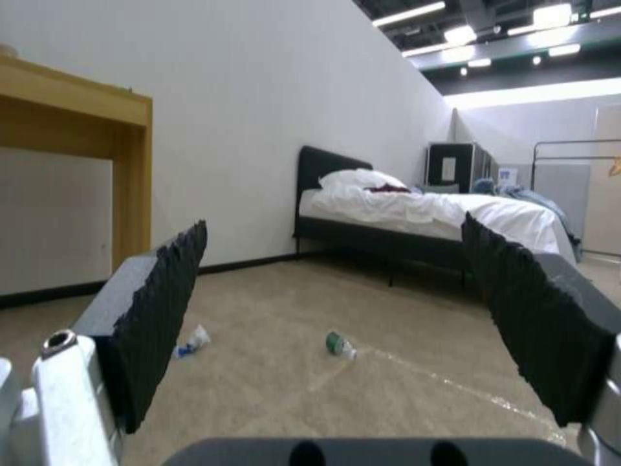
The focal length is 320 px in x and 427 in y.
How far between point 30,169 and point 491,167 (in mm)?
6549

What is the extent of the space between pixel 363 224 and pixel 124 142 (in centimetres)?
169.7

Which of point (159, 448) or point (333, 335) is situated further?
point (333, 335)

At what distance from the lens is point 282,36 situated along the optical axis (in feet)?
8.939

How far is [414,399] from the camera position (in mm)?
1077

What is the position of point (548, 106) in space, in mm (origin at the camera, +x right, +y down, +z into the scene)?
(4139, -1637, 5462)

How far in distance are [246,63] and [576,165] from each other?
554.8 centimetres

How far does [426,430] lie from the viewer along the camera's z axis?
0.935 m

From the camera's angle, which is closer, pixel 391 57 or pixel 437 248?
pixel 437 248

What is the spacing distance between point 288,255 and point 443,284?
1.373 m

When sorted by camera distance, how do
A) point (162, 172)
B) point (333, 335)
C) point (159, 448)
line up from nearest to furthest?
point (159, 448), point (333, 335), point (162, 172)

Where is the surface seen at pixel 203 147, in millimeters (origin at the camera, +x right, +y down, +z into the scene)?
(-765, -448, 2224)

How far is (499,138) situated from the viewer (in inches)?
233.21

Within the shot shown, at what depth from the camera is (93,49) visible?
5.474ft

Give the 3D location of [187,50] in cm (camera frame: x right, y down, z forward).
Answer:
(-82.2, -90.4, 208.1)

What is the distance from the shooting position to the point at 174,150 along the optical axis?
205.8 centimetres

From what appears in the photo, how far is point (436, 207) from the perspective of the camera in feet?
7.275

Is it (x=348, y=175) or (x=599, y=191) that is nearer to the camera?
(x=348, y=175)

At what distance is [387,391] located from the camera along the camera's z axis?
111.2 centimetres

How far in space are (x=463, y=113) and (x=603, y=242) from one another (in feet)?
9.406

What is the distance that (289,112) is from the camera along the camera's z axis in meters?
2.872

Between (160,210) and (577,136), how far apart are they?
6.296 meters

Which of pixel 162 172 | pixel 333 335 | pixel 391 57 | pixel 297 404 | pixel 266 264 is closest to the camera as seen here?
pixel 297 404
